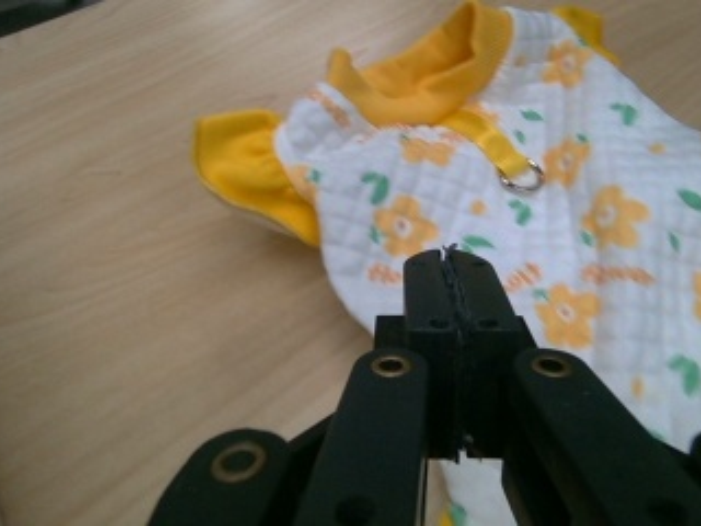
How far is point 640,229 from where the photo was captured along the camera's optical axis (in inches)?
7.46

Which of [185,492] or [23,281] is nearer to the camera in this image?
[185,492]

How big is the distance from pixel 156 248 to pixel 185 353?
6.0 cm

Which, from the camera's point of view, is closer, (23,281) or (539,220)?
(539,220)

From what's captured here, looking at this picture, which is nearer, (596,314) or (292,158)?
(596,314)

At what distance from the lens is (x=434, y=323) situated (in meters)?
0.076

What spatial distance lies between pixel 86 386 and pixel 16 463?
3.3cm

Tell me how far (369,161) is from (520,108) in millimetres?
98

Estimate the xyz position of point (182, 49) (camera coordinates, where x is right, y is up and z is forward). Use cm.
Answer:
(-11.2, 14.5, 33.2)

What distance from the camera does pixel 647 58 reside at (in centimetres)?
28.2

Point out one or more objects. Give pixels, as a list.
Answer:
- metal ring [522, 174]

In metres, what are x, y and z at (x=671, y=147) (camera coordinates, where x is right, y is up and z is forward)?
(0.148, 0.053, 0.206)

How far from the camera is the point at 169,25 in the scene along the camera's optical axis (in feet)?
1.152

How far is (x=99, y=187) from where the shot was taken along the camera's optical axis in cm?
26.4

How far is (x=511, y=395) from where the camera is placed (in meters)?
0.069

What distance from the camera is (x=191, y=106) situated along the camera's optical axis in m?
0.296

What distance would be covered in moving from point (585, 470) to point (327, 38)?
1.077ft

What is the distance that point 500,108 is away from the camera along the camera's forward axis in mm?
246
